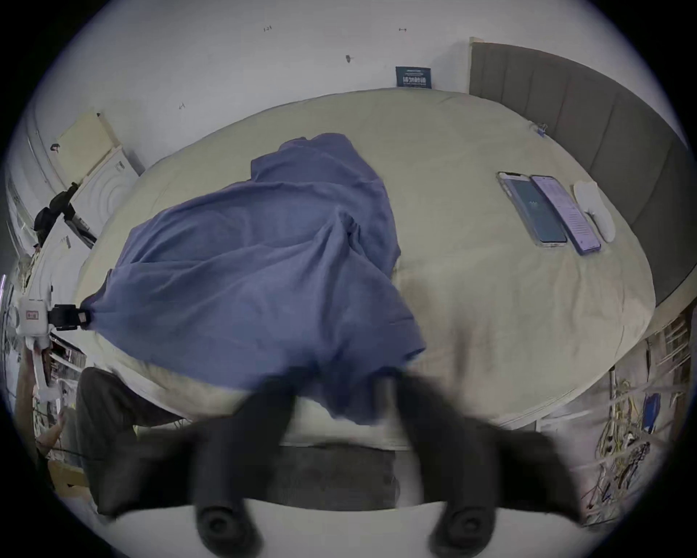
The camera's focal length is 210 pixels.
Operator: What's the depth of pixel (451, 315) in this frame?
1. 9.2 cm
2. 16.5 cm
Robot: 2
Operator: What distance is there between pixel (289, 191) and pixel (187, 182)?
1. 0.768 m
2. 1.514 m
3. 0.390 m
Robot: 3
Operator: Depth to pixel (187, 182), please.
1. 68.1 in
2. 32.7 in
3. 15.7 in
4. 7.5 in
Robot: 3
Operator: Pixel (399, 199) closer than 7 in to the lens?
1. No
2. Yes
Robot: 1
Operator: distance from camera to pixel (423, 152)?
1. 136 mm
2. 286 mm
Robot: 2
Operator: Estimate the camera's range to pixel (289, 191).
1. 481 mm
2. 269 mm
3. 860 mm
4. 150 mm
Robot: 2
